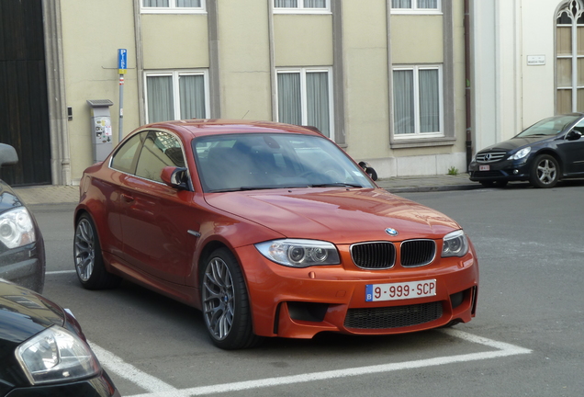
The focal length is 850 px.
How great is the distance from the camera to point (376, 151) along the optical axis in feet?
76.6

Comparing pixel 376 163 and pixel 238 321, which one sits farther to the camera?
pixel 376 163

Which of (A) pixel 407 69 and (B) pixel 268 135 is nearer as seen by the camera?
(B) pixel 268 135

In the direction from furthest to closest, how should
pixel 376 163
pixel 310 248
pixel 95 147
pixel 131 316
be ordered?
pixel 376 163
pixel 95 147
pixel 131 316
pixel 310 248

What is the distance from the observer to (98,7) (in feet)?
65.2

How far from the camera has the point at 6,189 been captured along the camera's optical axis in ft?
19.4

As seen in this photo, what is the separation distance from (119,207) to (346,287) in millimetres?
2753

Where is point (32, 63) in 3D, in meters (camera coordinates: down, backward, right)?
(-3.11, -19.55, -6.00)

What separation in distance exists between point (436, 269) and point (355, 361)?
2.69 feet

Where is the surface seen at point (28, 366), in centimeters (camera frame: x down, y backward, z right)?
(53, -267, -83)

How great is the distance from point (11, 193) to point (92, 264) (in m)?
2.15

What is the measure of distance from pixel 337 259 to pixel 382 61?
18.5 metres

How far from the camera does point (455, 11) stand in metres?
24.4

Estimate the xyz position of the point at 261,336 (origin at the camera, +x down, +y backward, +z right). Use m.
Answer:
(0.93, -5.66, -0.21)

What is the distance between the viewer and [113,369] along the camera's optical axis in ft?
17.2

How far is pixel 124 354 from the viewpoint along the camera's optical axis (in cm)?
565

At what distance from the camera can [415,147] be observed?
937 inches

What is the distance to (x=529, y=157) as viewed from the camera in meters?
19.1

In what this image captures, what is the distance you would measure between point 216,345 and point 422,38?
19.6 m

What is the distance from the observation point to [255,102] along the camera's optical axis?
71.9 feet

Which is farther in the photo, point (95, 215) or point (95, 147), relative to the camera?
point (95, 147)

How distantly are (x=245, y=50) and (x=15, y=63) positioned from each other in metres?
5.64

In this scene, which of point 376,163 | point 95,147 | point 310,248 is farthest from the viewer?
point 376,163
